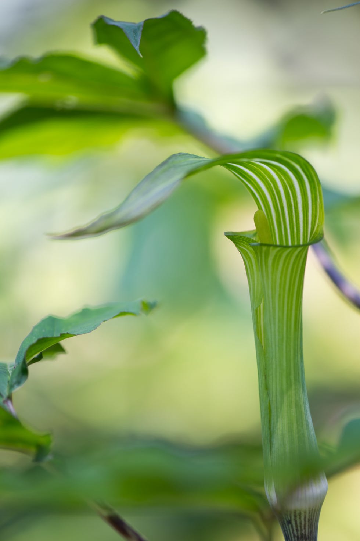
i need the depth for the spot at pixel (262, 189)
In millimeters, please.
around 177 millimeters
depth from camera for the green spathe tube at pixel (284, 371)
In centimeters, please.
around 17.7 centimeters
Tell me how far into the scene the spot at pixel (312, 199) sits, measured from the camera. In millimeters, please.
around 172 millimeters
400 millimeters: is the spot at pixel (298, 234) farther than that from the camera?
nope
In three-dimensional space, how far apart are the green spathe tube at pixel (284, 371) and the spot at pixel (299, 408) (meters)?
around 0.010 meters
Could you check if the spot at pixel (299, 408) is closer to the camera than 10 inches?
yep
